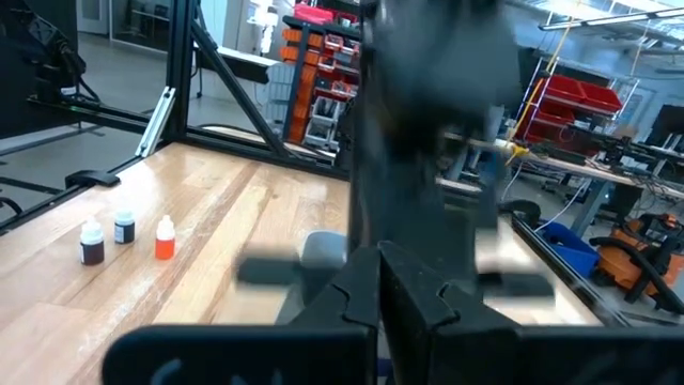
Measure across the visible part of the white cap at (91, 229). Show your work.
Actual size ≈ 2.6 cm
Endpoints: (91, 217), (91, 244)
Size in pixels = 244 - 217 = 27 px
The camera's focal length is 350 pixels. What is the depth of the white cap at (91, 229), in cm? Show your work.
Distance = focal length * actual size / size in pixels = 350 * 2.6 / 27 = 33.7 cm
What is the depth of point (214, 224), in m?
0.463
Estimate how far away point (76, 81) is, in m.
0.683
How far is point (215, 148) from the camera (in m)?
0.706
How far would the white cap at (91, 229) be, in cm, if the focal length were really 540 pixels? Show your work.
Distance = focal length * actual size / size in pixels = 540 * 2.6 / 27 = 52.0 cm
